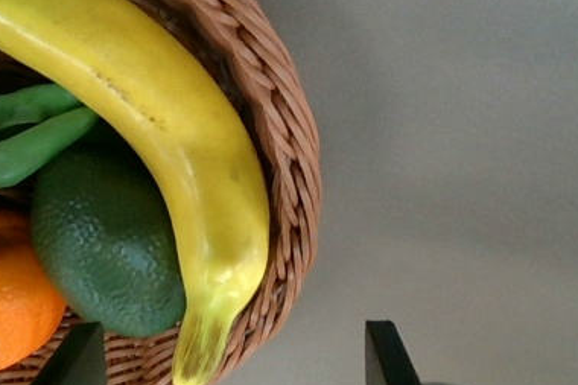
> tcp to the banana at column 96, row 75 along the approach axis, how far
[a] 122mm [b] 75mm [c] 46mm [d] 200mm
c
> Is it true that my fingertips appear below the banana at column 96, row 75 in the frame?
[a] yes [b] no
a
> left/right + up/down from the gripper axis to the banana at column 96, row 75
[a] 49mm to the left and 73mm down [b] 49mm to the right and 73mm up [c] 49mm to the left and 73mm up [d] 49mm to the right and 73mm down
c
